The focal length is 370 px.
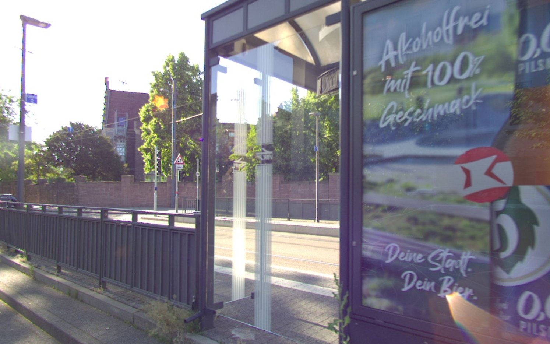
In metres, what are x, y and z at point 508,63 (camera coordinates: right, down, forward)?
(1.11, -0.50, 1.80)

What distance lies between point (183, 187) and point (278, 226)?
18.3 metres

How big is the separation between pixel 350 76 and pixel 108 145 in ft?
166

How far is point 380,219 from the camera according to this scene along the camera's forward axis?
14016 mm

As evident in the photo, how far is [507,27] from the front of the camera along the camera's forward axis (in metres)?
1.79

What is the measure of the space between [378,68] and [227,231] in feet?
43.7

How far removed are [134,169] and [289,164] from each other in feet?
113

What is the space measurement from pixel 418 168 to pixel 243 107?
73.7 inches

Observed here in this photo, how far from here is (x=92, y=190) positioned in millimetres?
31487

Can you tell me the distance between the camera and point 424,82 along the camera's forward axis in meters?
2.03

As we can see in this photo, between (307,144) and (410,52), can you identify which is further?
(307,144)

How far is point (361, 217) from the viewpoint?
571 inches

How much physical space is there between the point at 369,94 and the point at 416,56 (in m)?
0.31

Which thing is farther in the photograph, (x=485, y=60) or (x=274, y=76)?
(x=274, y=76)

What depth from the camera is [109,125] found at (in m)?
58.2

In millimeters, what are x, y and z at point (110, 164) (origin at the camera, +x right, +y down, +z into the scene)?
(-20132, -927, 44412)

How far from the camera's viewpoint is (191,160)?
38710 mm

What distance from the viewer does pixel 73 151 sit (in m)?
42.4

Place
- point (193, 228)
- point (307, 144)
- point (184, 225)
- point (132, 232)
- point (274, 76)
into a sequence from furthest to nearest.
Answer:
point (307, 144) → point (184, 225) → point (193, 228) → point (132, 232) → point (274, 76)

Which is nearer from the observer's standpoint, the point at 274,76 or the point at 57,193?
the point at 274,76

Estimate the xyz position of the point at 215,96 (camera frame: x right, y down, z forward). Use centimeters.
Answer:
(-52, -64, 318)

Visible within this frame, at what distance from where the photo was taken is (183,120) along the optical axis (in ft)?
134

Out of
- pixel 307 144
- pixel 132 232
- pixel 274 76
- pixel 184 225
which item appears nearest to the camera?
pixel 274 76
